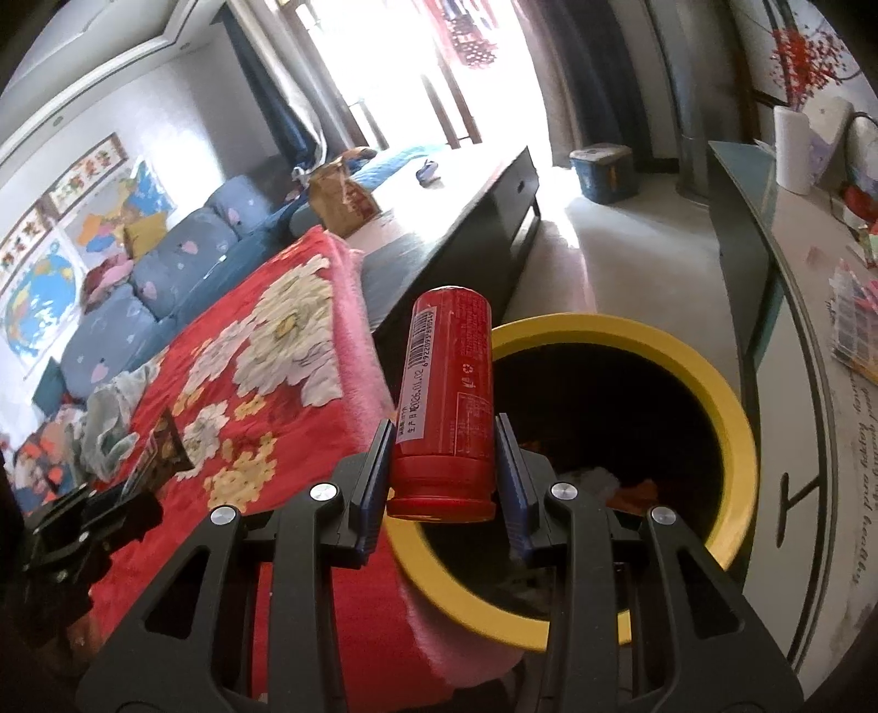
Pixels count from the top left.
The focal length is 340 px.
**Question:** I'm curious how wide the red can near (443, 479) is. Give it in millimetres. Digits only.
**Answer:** 31

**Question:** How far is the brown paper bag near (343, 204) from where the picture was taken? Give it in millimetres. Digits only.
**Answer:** 982

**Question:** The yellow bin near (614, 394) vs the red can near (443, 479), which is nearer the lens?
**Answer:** red can

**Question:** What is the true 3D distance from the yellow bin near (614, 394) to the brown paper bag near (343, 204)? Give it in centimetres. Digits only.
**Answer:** 97.8

